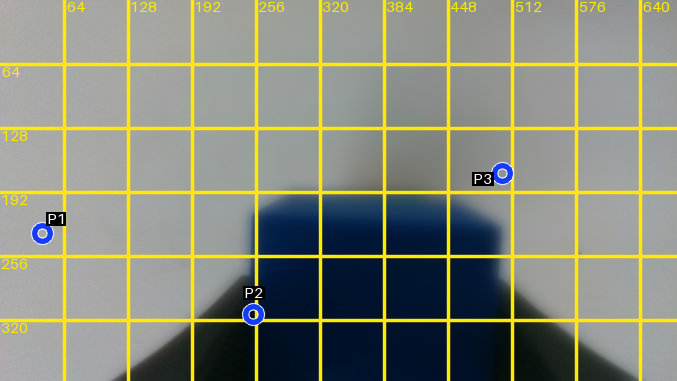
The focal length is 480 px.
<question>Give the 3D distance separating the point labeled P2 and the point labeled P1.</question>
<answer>The direct distance between the point labeled P2 and the point labeled P1 works out to 25.2 centimeters.</answer>
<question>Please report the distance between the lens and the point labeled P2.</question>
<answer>The point labeled P2 lies at roughly 11.2 centimeters from the camera.</answer>
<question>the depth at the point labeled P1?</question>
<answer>The depth of the point labeled P1 is 30.2 centimeters.</answer>
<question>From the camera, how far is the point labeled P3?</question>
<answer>The depth of the point labeled P3 is 29.8 centimeters.</answer>
